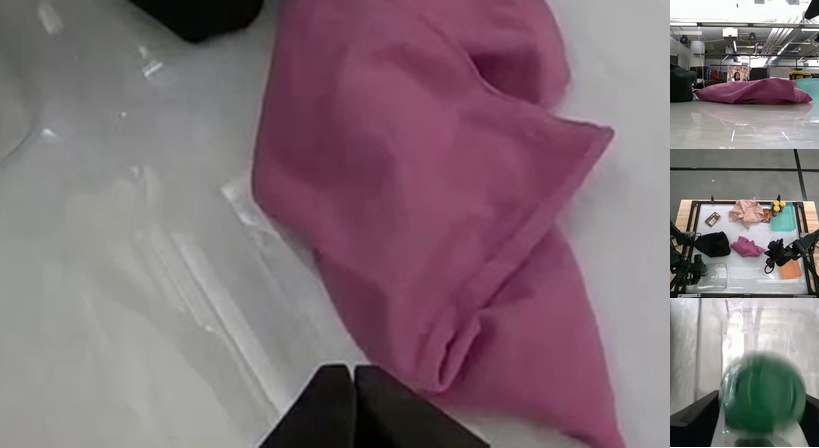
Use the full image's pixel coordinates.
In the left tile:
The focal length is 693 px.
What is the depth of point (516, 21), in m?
0.308
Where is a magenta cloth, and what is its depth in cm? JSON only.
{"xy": [452, 190], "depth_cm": 27.1}
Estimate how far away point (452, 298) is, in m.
0.250
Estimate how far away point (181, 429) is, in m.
0.302
